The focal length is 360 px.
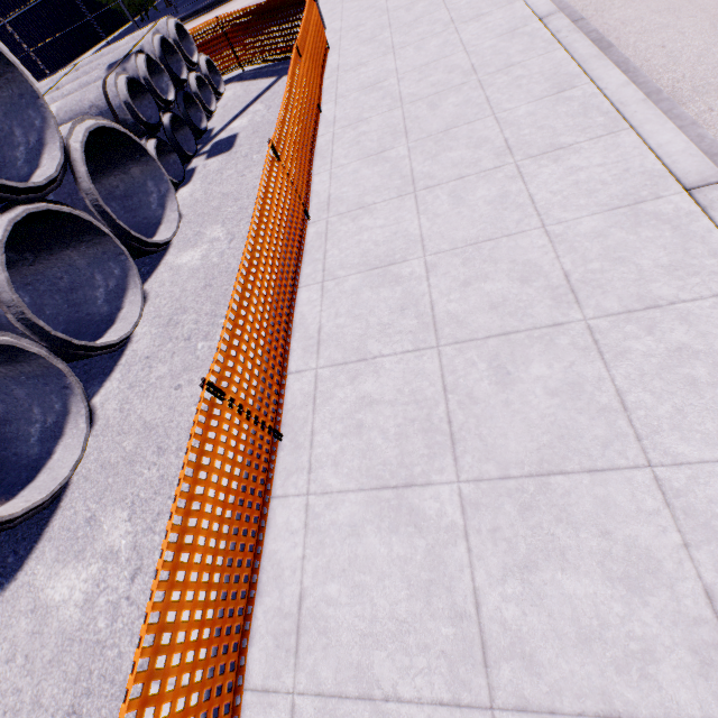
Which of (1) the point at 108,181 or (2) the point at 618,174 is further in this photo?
(1) the point at 108,181

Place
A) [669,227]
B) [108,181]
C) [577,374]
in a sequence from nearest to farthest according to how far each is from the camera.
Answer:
[577,374] < [669,227] < [108,181]

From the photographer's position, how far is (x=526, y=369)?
3.01 metres

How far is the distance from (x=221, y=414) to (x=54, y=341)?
3235mm

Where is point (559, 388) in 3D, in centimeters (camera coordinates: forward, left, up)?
(284, -159, -24)

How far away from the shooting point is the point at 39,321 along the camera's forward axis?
416cm

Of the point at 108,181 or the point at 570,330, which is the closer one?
the point at 570,330

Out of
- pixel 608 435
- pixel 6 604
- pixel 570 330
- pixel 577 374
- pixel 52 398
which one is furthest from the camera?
pixel 52 398

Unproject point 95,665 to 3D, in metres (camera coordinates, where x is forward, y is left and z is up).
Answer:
(3.01, 2.20, -2.57)

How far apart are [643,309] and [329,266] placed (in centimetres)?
323

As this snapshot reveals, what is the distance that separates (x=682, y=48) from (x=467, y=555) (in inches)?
284

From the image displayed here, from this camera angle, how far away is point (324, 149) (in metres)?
6.18

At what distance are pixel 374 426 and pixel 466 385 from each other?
0.88m

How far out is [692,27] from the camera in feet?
16.9

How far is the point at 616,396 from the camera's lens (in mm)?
2680

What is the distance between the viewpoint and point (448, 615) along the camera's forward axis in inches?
91.4

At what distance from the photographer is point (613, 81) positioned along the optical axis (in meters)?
4.61

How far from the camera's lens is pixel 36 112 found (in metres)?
4.73

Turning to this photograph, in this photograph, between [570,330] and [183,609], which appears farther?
[570,330]

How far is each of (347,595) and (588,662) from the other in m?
1.48

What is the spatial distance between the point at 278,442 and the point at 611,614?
2682mm

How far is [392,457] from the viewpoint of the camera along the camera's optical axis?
2.98 m

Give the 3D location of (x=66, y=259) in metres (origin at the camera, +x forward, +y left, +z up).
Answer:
(5.61, 4.57, 1.55)
